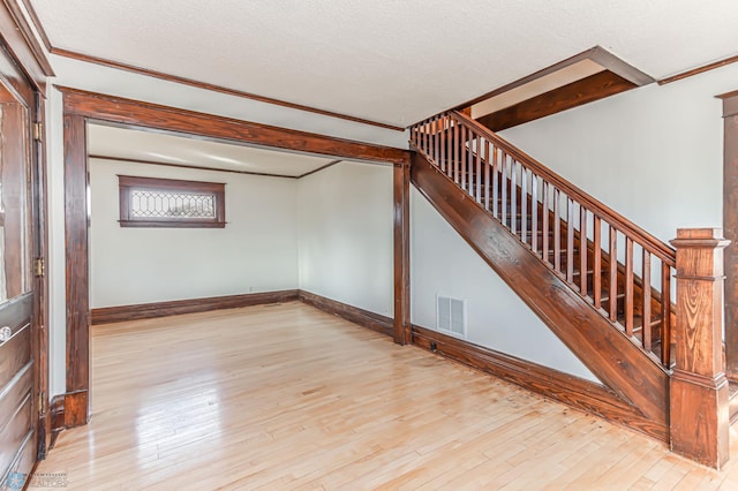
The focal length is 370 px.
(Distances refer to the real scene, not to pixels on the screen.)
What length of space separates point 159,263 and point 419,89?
4.83 m

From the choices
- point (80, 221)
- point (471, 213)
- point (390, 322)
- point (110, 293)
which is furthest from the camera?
point (110, 293)

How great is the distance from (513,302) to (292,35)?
2558 millimetres

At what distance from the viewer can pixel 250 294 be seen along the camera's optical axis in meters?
6.43

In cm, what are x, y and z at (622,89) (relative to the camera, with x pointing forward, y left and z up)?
(295, -204, 126)

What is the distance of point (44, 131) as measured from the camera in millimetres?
2152

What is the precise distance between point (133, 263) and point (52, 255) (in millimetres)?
3511

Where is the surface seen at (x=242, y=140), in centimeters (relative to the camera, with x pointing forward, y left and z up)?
(307, 106, 89)

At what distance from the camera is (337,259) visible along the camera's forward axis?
18.6 feet

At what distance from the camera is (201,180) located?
5.99 meters

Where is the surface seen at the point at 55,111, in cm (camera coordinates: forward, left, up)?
(235, 201, 86)

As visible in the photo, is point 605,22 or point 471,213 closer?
point 605,22

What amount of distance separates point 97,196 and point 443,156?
4.91 metres

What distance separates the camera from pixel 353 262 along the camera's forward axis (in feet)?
17.3

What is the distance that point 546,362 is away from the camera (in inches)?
111

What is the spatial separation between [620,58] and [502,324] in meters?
2.14

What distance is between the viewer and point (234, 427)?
2.39 m

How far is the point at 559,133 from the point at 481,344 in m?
2.11

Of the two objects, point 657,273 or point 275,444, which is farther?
point 657,273

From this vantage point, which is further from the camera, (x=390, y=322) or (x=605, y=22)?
(x=390, y=322)

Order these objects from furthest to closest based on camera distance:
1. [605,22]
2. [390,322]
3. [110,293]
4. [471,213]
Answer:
[110,293]
[390,322]
[471,213]
[605,22]

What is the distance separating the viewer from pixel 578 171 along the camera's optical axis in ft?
10.8

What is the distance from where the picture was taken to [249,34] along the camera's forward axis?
6.89ft
